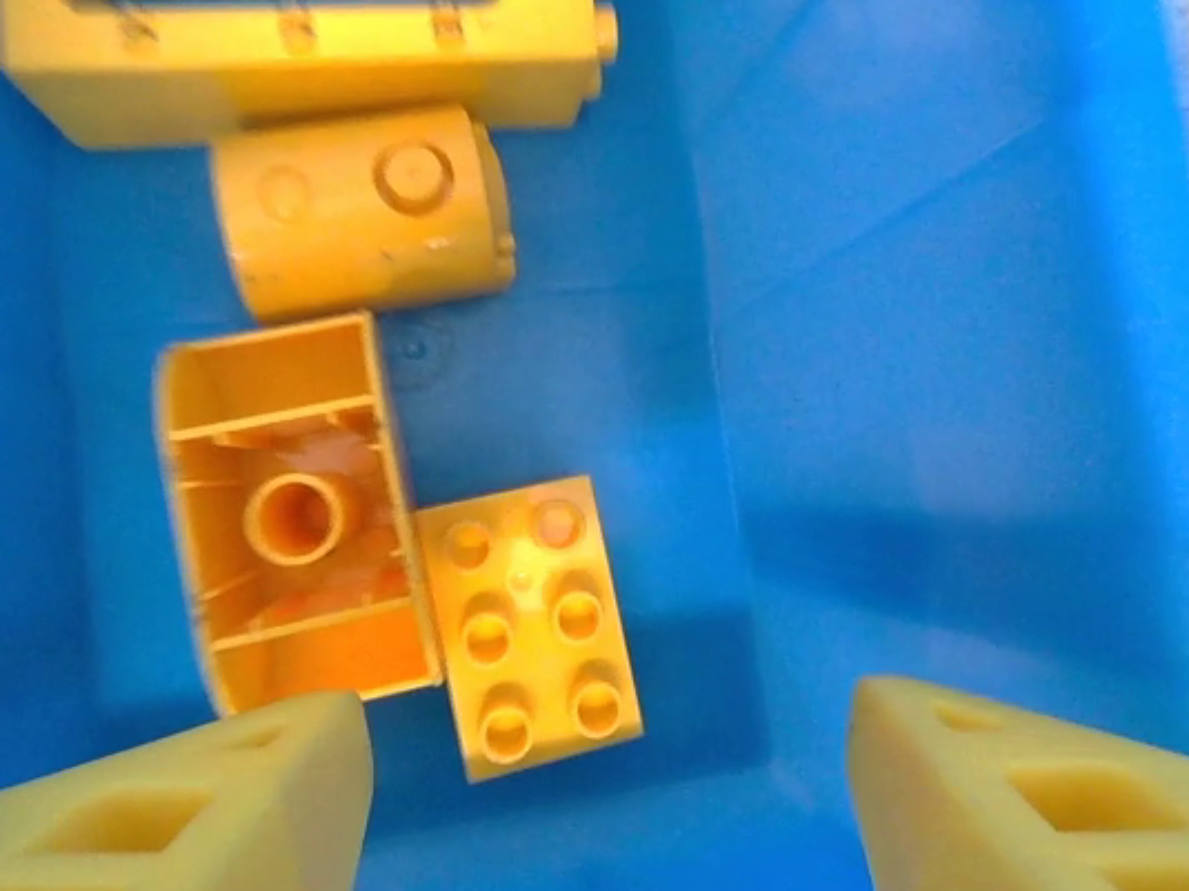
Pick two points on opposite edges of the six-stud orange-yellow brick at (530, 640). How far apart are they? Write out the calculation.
Actual span ≈ 4.7 cm
Edge pixels: (500, 494), (556, 759)
Span in pixels = sqrt((556 - 500)^2 + (759 - 494)^2) = 271 px
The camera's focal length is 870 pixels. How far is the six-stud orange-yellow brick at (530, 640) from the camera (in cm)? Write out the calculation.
Distance = focal length * actual span / span in pixels = 870 * 4.7 / 271 = 15.1 cm
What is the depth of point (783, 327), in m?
0.15
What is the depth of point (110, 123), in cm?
15.4
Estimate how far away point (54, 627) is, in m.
0.14
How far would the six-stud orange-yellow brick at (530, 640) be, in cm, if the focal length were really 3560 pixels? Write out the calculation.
Distance = focal length * actual span / span in pixels = 3560 * 4.7 / 271 = 61.7 cm
